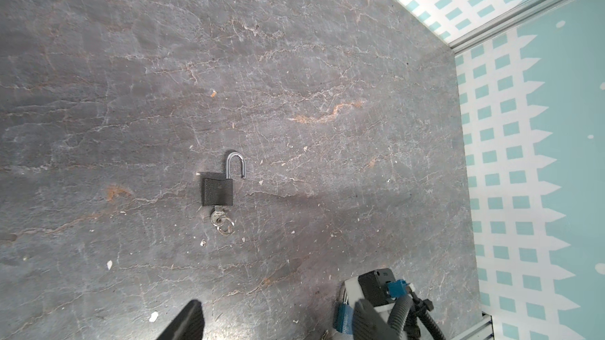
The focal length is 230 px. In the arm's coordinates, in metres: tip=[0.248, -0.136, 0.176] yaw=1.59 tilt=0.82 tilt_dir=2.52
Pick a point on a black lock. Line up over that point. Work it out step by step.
Black lock: pixel (217, 187)
Where the gripper would land: (183, 261)
Gap right in the picture ≈ 0.028 m
Gap up in the picture ≈ 0.070 m
Picture right, in the arm's axes = (cos(yaw), sin(yaw)) = (cos(1.59), sin(1.59)) = (-0.019, 1.000)
Picture up, in the arm's axes = (-sin(yaw), cos(yaw)) = (-1.000, -0.019)
Move = gap right × picture right + gap up × picture up = 0.028 × (-0.019, 1.000) + 0.070 × (-1.000, -0.019) = (-0.071, 0.027) m
New position = tip + move = (0.248, -0.136) + (-0.071, 0.027) = (0.177, -0.109) m
Length of the move = √((-0.071)² + 0.027²) = 0.076 m
Already lined up (within 0.02 m)? 0.076 ≥ 0.02, so no
